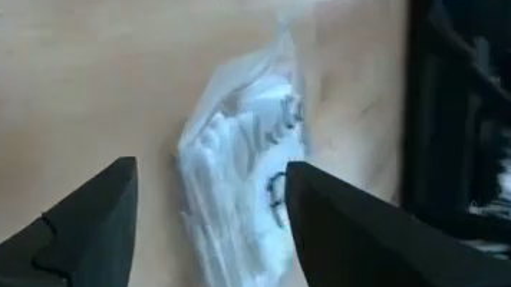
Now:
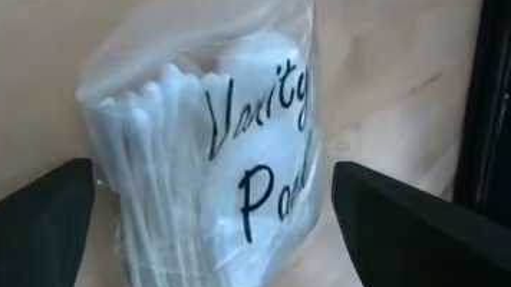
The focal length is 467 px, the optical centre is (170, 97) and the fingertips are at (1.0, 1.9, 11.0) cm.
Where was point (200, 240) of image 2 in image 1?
[245, 231]
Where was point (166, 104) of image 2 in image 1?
[222, 140]
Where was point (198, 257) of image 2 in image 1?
[245, 243]
